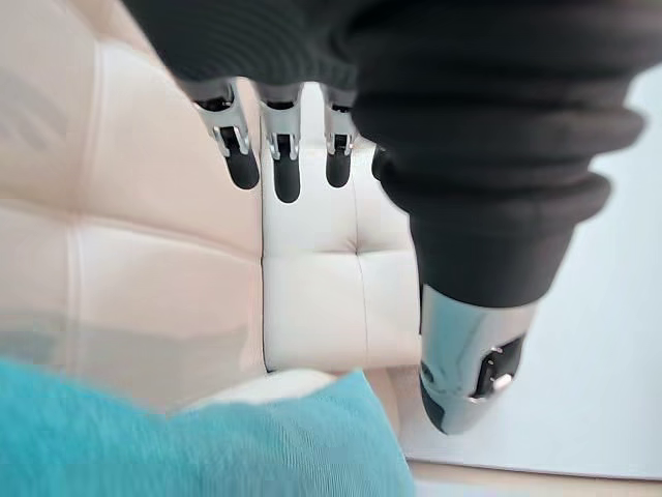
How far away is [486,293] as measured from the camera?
0.219 feet

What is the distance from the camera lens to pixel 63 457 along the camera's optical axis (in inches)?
3.44

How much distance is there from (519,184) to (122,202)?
0.345 m

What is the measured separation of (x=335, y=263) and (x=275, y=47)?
0.527m

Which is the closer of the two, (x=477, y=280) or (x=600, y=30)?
(x=600, y=30)

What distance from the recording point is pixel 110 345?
271 millimetres

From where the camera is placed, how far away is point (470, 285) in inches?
2.65

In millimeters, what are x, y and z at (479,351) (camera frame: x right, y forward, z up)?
(35, 77, -24)

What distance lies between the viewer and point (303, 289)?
563 mm

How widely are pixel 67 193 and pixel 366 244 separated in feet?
1.447

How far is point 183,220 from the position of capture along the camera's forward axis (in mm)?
372

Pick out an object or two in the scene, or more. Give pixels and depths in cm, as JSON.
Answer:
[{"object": "blue cushion", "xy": [197, 445], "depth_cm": 11.0}]

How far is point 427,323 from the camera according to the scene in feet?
0.271

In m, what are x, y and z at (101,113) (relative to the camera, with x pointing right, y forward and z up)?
(-0.218, 0.293, 0.132)

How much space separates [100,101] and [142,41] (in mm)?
102

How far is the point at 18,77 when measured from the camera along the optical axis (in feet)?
0.744

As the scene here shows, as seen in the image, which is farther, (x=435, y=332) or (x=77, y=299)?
(x=77, y=299)

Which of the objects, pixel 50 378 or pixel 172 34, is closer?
pixel 172 34
